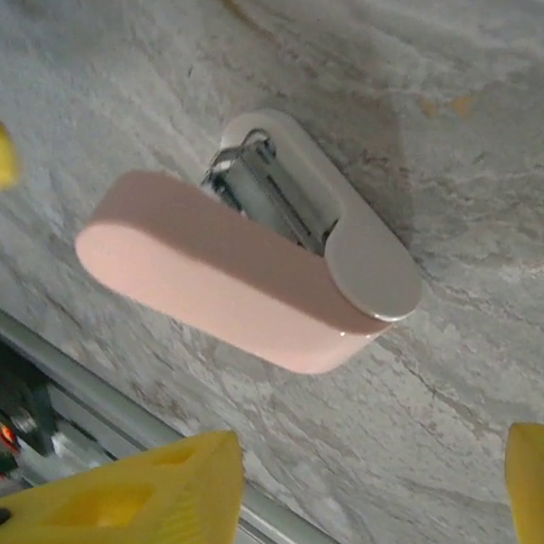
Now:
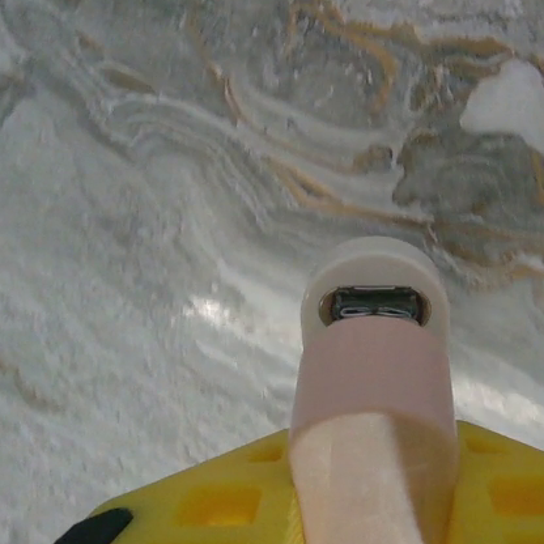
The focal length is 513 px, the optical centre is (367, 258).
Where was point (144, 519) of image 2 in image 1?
on the gripper
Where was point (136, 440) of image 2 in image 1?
[97, 31]
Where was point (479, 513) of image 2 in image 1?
on the gripper
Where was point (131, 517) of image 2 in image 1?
on the gripper
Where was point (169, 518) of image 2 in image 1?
on the gripper
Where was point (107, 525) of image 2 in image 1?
on the gripper
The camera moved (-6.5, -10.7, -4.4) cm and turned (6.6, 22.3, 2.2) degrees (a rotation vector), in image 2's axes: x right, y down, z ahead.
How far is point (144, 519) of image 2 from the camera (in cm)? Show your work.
Same point in image 1: it moves with the camera, so can't triangulate
Depth ≈ 6.2 cm
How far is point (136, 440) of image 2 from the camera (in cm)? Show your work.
Same point in image 1: (97, 31)
Lens distortion: small
Corrected for the turn = (97, 31) rotated by (-6.6, -22.3, -2.2) degrees = (-230, 49)
Shift in y = 49 − 440 = -391 px
Pixels from centre = 49 − 258 = -209 px
Depth = (focal length × move down − pixels from centre × move ahead) / shift = (513 × (-10.7) − (-209) × (-4.4)) / (-391) = (-5489.1 − 919.6) / (-391) = -6408.7 / (-391) = 16.4 cm
